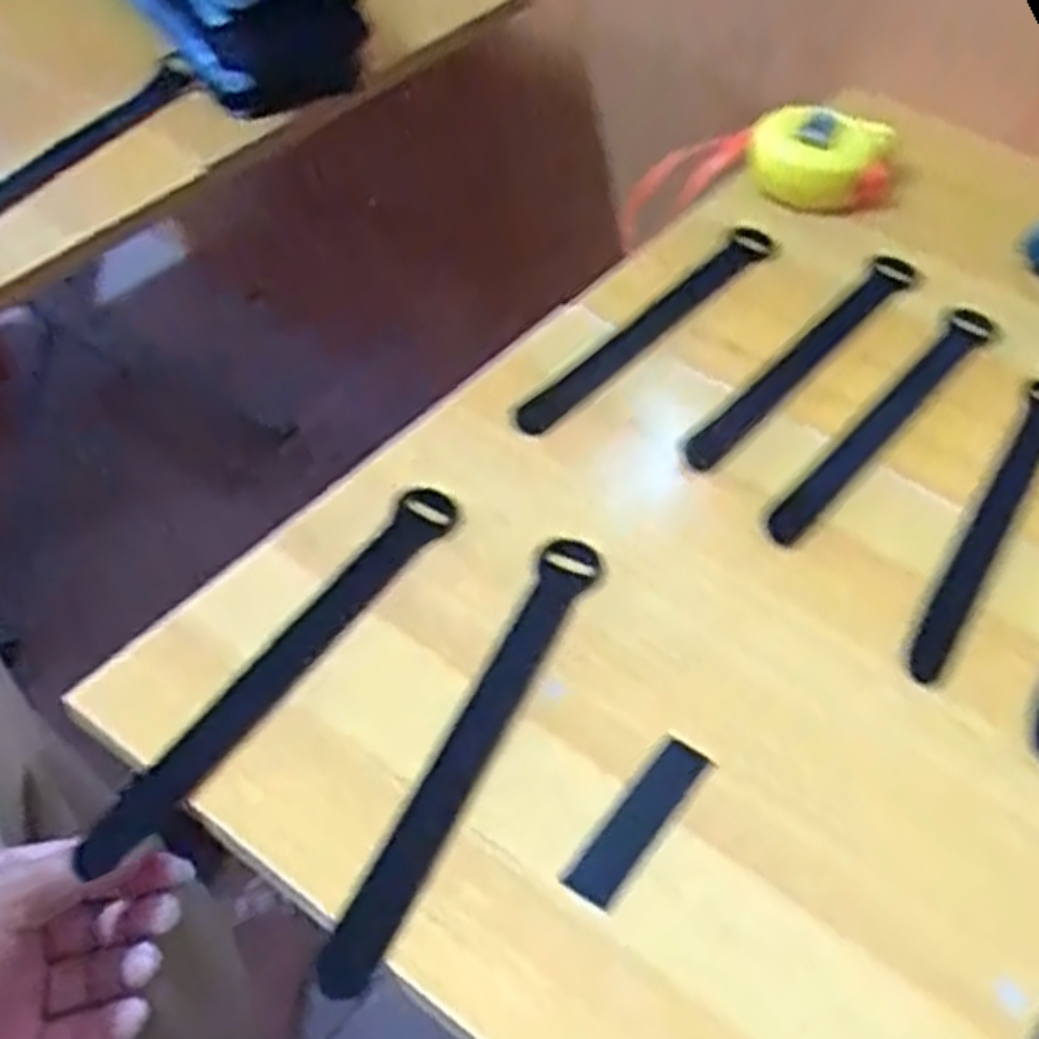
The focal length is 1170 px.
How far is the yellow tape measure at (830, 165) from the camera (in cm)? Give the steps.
Opposite edges: (746, 154), (893, 154)
Real size ≈ 8.2 cm
Apparent size = 893 − 746 = 147 px
Distance = focal length × real size ÷ apparent size = 1170 × 8.2 ÷ 147 = 65.3 cm
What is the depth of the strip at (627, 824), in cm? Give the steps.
Opposite edges: (690, 746), (579, 897)
Real size ≈ 6.5 cm
Apparent size = √((690 − 579)² + (897 − 746)²) = 187 px
Distance = focal length × real size ÷ apparent size = 1170 × 6.5 ÷ 187 = 40.7 cm
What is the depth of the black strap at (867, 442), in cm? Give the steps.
Opposite edges: (982, 314), (770, 534)
Real size ≈ 14.2 cm
Apparent size = √((982 − 770)² + (534 − 314)²) = 306 px
Distance = focal length × real size ÷ apparent size = 1170 × 14.2 ÷ 306 = 54.3 cm
